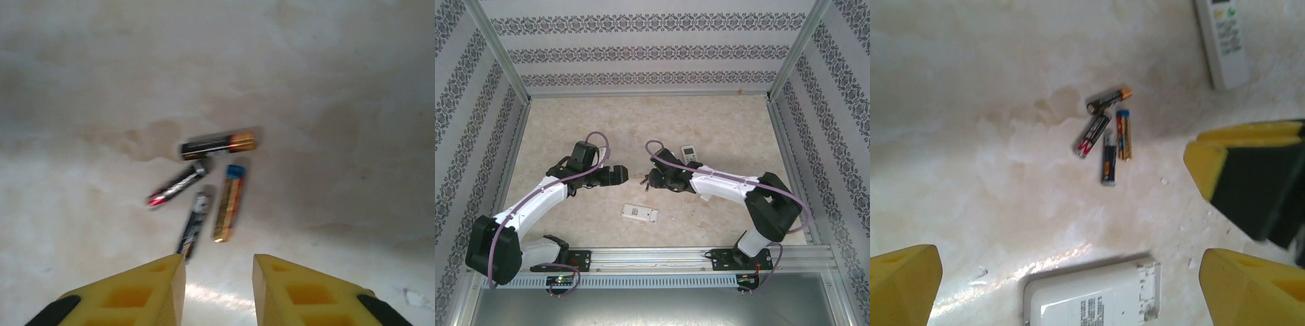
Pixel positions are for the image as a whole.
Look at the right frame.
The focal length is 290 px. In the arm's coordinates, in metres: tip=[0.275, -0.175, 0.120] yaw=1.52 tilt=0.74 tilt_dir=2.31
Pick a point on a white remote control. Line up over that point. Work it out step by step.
White remote control: at (1092, 299)
Where the gripper would land: (979, 215)
Offset right in the image ≈ 0.078 m
Offset up in the image ≈ -0.065 m
Image right, in the arm's axes = (cos(yaw), sin(yaw)) = (cos(1.52), sin(1.52)) = (0.051, 0.999)
Image up, in the arm's axes = (-sin(yaw), cos(yaw)) = (-0.999, 0.051)
Move = offset right * image right + offset up * image up = 0.078 * (0.051, 0.999) + (-0.065) * (-0.999, 0.051) = (0.069, 0.075) m
Goal = tip + move = (0.275, -0.175) + (0.069, 0.075) = (0.344, -0.100) m
Length of the move = sqrt(0.069^2 + 0.075^2) = 0.102 m
Already lined up (within 0.02 m)? 0.102 >= 0.02, so no
